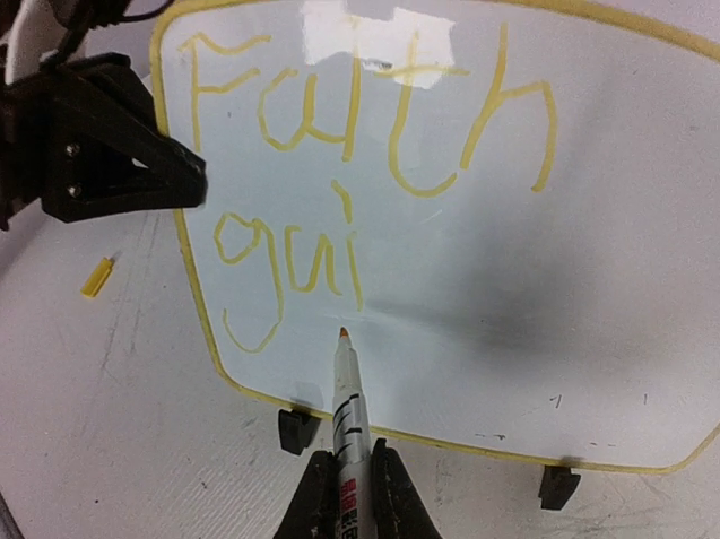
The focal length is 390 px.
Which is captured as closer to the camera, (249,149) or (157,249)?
(249,149)

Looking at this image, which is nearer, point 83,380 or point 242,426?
point 242,426

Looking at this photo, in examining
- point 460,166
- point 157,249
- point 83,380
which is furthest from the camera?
point 157,249

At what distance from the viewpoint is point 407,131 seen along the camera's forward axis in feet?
0.412

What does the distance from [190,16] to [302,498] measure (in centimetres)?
16.2

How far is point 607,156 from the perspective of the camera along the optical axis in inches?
4.27

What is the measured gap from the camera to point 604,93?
0.322 ft

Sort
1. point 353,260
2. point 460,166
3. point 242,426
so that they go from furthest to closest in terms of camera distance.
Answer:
point 242,426 > point 353,260 > point 460,166

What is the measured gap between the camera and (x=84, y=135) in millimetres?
135

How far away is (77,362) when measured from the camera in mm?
272

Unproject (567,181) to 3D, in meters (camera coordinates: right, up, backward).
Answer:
(0.071, 0.030, -0.117)

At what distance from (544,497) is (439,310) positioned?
13.8cm

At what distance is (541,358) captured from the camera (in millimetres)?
158

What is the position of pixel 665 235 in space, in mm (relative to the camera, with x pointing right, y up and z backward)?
(113, 13, -114)

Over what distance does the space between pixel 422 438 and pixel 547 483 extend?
8.2cm

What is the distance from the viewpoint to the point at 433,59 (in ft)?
0.360

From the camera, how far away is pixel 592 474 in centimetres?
19.5

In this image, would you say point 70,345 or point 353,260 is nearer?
point 353,260

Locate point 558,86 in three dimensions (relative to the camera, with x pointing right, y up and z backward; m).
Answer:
(0.063, 0.057, -0.102)

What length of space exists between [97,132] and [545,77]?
17.0 cm

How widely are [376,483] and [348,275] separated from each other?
9.9 cm

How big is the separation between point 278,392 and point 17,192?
18.0cm

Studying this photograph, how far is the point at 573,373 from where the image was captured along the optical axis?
0.157 m
